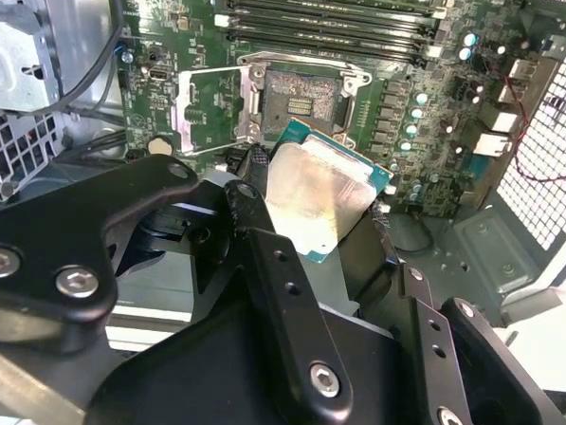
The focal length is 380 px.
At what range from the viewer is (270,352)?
0.066 m

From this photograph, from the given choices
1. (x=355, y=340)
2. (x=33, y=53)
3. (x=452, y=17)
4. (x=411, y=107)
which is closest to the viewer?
(x=355, y=340)

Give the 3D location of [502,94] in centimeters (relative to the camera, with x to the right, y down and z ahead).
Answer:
(16.3, -8.7, 27.5)

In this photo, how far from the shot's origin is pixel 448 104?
0.297 m

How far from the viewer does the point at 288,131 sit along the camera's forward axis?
0.132 m

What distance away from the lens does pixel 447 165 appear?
32.7cm

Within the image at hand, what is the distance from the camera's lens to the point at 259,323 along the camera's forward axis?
0.240 feet

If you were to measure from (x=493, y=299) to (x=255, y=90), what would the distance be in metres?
0.224

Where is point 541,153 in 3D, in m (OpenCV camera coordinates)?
(0.175, -0.040, 0.251)

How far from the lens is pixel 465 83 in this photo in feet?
0.911

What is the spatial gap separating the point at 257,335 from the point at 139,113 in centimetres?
28.3

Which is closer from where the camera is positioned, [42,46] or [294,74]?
[42,46]

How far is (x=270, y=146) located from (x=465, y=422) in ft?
0.899

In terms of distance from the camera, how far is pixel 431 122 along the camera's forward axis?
30.6 centimetres

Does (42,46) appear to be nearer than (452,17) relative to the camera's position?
Yes

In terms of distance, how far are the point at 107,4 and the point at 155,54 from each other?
0.051 m

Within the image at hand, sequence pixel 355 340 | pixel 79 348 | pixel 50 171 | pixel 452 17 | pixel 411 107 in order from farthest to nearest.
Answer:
pixel 50 171
pixel 411 107
pixel 452 17
pixel 355 340
pixel 79 348

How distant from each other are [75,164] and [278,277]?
0.342 meters

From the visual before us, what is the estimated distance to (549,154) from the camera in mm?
244

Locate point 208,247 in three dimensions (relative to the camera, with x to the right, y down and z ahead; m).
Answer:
(-0.021, 0.010, 0.108)

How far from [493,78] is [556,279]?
0.503ft

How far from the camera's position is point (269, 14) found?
10.33 inches

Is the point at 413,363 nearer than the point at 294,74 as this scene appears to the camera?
Yes
